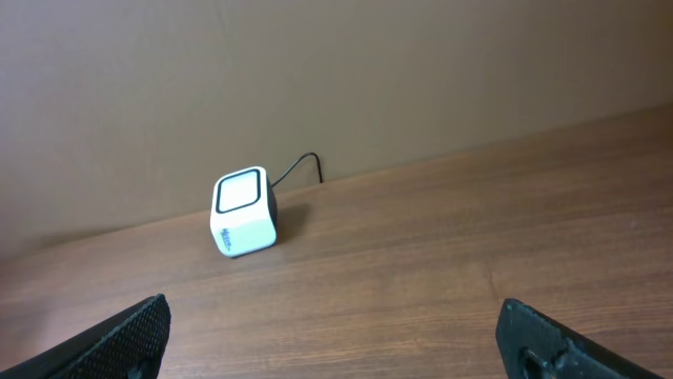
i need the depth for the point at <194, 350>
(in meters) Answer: Approximately 0.358 meters.
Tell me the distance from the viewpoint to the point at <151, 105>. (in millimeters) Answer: Approximately 606 millimeters.
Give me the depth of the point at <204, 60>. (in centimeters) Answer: Approximately 56.1 centimeters.
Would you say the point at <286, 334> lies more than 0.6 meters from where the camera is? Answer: No.
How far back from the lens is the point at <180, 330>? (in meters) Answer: Approximately 0.394 meters.
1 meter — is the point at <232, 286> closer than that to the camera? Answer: Yes.
